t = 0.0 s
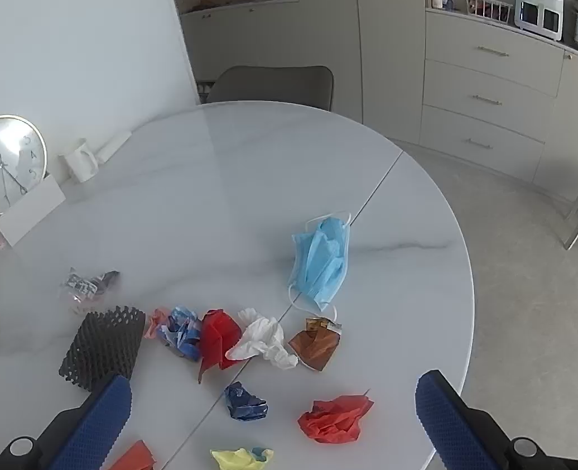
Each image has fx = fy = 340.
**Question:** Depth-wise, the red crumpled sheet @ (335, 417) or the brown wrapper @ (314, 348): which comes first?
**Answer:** red crumpled sheet

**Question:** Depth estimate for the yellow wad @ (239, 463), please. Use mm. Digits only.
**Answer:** 278

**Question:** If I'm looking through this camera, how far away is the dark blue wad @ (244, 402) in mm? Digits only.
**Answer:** 334

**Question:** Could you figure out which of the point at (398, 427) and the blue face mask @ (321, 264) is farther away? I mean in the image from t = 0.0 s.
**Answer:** blue face mask @ (321, 264)

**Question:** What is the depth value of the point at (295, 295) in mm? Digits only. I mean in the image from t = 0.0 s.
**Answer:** 453

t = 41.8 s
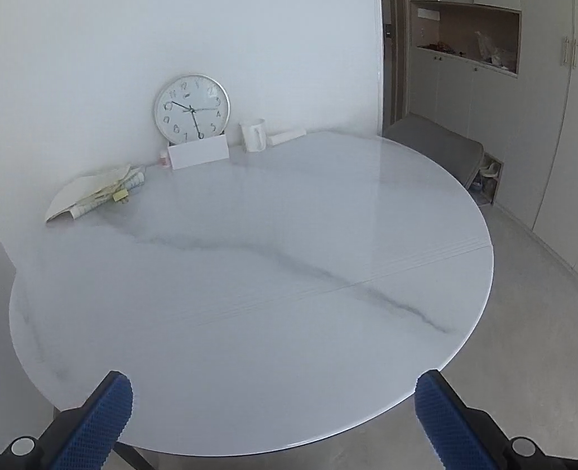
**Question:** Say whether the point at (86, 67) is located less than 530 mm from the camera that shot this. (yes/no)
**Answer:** no

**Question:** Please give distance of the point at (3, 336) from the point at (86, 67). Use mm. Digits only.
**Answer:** 1017

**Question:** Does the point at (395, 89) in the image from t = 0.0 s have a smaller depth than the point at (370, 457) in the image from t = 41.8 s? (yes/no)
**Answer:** no

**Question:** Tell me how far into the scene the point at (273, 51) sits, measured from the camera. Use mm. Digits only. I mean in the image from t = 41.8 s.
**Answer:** 1042

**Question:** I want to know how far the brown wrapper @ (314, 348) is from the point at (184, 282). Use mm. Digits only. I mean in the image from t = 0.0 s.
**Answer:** 224

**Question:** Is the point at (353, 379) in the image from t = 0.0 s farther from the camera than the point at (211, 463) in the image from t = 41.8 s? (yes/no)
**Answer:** no

